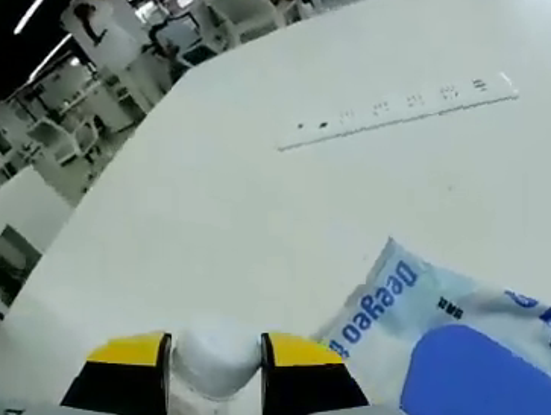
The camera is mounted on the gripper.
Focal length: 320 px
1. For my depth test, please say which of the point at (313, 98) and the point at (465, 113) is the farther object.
the point at (313, 98)
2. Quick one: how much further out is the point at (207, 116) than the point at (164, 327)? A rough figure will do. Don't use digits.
three hundred seven millimetres
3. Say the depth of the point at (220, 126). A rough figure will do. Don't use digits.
five hundred two millimetres
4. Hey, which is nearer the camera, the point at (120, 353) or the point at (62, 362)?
the point at (120, 353)
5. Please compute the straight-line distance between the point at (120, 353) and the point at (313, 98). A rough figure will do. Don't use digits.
four hundred seventeen millimetres
